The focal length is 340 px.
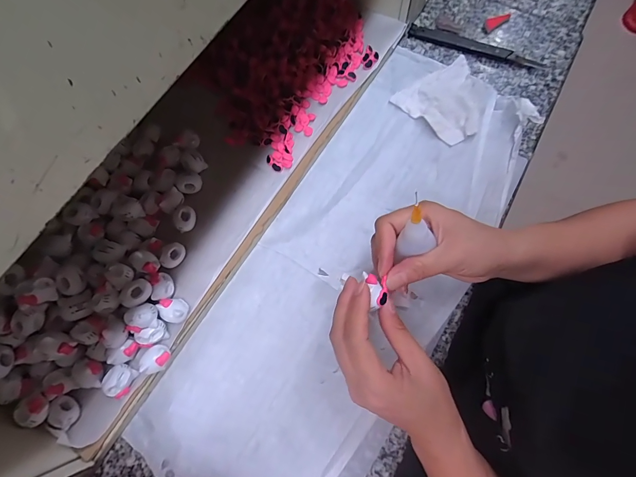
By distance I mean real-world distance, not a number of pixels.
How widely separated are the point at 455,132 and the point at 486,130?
33 mm

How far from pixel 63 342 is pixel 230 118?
261mm

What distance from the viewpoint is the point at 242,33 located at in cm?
37.2

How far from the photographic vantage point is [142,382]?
0.968 ft

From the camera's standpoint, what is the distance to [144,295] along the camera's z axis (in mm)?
286

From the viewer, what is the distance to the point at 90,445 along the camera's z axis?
0.913ft

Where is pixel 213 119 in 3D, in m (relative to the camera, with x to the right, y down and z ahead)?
(-0.116, -0.133, 0.370)

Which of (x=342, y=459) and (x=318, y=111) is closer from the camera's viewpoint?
(x=342, y=459)

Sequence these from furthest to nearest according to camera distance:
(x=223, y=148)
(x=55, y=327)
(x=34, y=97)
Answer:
(x=223, y=148) > (x=55, y=327) > (x=34, y=97)

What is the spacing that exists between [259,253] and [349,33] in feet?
0.910

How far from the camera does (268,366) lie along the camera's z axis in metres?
0.309

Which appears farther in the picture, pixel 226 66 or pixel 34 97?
pixel 226 66

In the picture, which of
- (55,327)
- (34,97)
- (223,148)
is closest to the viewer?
(34,97)

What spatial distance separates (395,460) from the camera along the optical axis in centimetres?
28.6

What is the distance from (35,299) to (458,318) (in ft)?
1.176

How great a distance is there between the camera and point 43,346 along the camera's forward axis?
260 mm

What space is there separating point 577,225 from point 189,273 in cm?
35.8

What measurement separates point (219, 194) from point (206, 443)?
0.230 meters

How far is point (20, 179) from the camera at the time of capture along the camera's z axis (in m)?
0.111

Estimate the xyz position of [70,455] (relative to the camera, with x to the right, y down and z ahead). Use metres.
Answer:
(-0.197, 0.173, 0.267)

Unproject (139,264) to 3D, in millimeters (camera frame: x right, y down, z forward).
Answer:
(-158, 23, 295)

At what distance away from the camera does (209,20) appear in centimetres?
14.4
